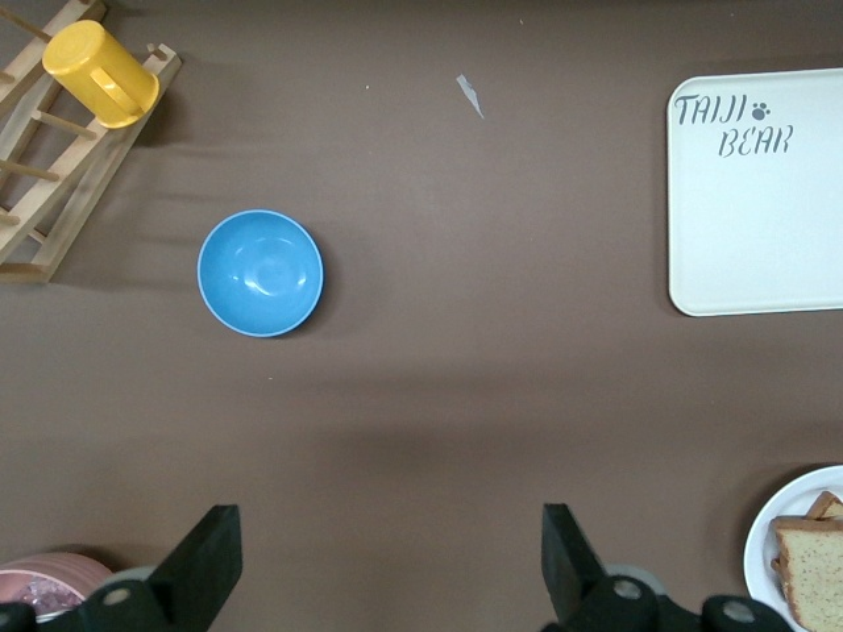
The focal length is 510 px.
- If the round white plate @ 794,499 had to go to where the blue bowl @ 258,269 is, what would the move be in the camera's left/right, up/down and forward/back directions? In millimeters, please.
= left: 626, up: 270, back: 17
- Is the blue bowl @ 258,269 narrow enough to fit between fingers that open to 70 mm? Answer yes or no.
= no
